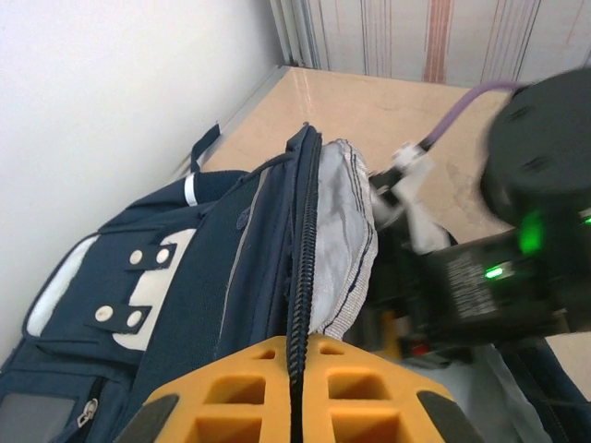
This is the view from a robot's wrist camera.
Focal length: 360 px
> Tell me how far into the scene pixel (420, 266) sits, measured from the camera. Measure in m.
0.202 m.
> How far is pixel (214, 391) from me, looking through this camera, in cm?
6.9 cm.
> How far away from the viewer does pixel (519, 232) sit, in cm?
14.0 cm.
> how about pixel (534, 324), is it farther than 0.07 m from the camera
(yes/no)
Yes.
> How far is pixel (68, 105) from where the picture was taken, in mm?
408 mm.
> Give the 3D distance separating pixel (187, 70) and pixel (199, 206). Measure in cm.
27.7 cm.
